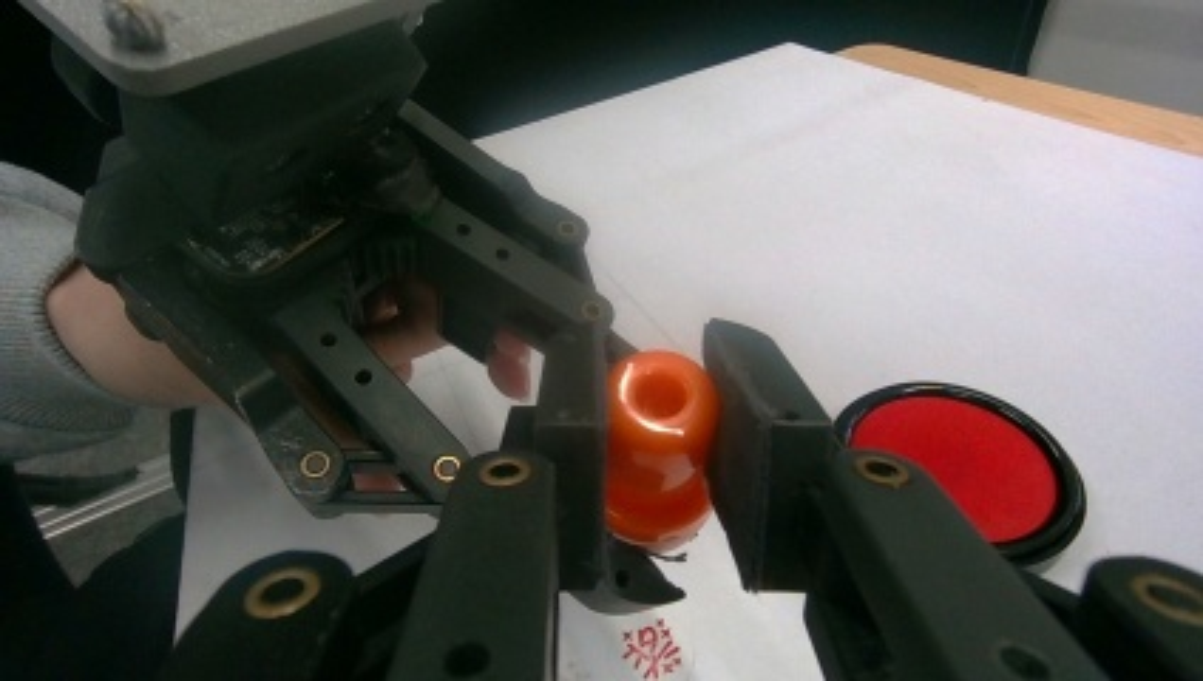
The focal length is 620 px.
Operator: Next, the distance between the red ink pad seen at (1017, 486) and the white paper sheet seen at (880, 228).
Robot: 16.5 centimeters
